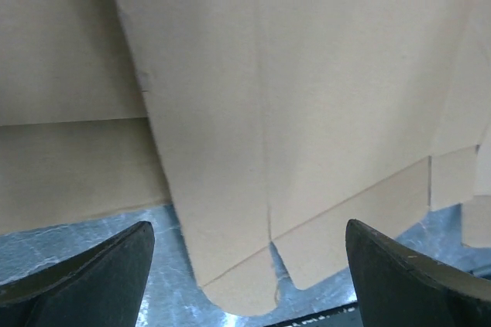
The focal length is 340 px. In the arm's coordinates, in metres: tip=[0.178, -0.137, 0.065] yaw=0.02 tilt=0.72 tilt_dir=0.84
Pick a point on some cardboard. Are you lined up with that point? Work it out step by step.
Cardboard: at (13, 178)
Spot straight below the gripper: (200, 189)
Error right in the picture ≈ -0.085 m
Error up in the picture ≈ 0.025 m
Picture right, in the arm's axes = (cos(yaw), sin(yaw)) = (cos(0.02), sin(0.02)) = (1.000, 0.020)
Picture up, in the arm's axes = (-sin(yaw), cos(yaw)) = (-0.020, 1.000)
Move = error right × picture right + error up × picture up = -0.085 × (1.000, 0.020) + 0.025 × (-0.020, 1.000) = (-0.086, 0.023) m
Target = tip + move = (0.178, -0.137) + (-0.086, 0.023) = (0.092, -0.114) m
Distance to move = √((-0.086)² + 0.023²) = 0.089 m
Lined up (within 0.02 m)? 0.089 ≥ 0.02, so no
